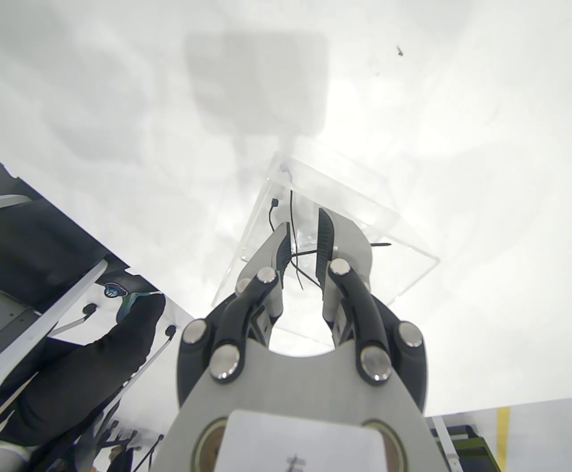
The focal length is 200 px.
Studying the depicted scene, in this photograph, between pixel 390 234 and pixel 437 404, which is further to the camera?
pixel 437 404

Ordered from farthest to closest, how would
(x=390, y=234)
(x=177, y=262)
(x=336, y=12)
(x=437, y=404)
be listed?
(x=437, y=404) → (x=177, y=262) → (x=390, y=234) → (x=336, y=12)

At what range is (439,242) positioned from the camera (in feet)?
0.47

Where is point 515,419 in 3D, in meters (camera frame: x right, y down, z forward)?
(1.861, 1.737, 1.718)

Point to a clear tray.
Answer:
[402, 255]

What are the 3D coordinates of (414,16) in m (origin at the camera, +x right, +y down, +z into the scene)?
(0.048, -0.088, 0.086)

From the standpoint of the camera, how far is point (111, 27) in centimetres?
9.1

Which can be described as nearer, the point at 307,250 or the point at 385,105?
the point at 385,105

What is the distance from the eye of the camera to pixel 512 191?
12.3 centimetres

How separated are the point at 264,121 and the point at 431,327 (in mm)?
233

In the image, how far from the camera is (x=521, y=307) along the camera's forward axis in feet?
0.57

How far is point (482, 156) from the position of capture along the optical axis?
11.4 cm

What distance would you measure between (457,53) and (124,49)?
157 mm

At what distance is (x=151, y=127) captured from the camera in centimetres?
11.3

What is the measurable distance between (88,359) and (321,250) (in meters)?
0.90

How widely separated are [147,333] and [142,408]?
199.3 centimetres

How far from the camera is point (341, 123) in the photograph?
108mm

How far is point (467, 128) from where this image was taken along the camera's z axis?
107 millimetres
